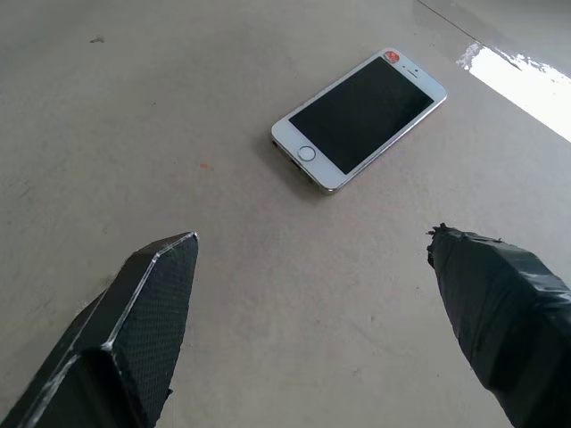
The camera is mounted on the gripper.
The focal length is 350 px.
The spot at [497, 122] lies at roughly 23.7 centimetres from the camera.
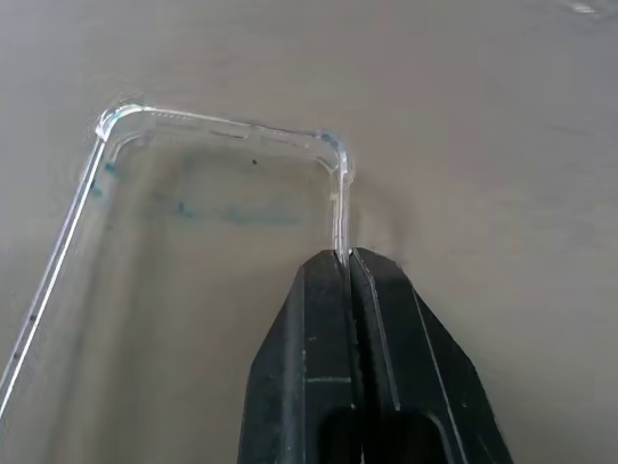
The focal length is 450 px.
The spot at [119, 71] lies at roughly 13.2 centimetres from the camera.
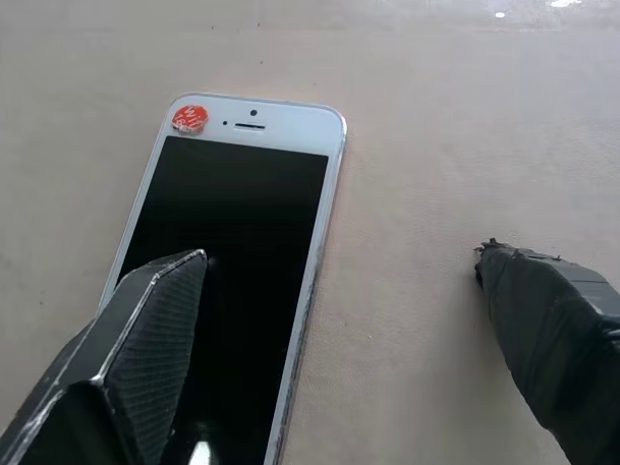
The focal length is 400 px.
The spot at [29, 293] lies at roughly 12.0 centimetres from the camera.
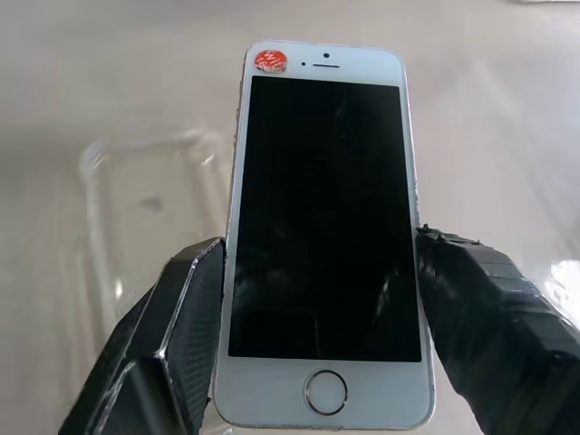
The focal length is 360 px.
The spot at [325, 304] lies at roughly 9.4 centimetres from the camera.
